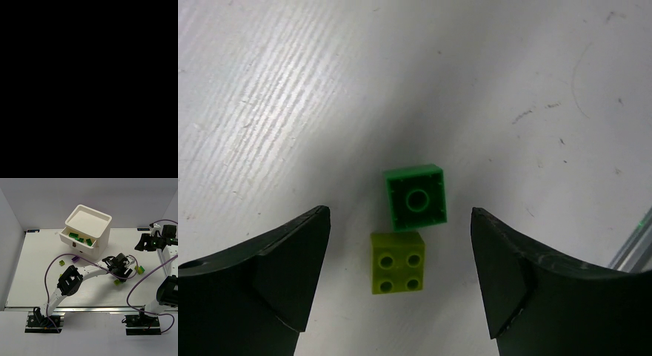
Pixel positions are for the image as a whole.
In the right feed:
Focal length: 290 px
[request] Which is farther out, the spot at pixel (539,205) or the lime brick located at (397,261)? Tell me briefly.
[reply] The spot at pixel (539,205) sits farther back.
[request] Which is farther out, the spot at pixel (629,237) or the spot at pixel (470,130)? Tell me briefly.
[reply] The spot at pixel (629,237) sits farther back.
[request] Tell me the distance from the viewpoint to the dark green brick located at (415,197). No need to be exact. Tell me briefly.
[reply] I'd estimate 16 centimetres.
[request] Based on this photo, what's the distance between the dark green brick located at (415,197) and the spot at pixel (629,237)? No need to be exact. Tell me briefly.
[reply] That's roughly 19 centimetres.
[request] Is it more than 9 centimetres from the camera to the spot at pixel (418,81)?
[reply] yes
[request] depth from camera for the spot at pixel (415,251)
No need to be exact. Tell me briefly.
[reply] The camera is 17 centimetres from the spot at pixel (415,251).
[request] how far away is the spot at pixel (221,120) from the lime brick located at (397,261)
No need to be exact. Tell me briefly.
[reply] Estimated: 12 centimetres.
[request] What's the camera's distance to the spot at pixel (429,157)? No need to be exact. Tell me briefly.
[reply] I'd estimate 18 centimetres.
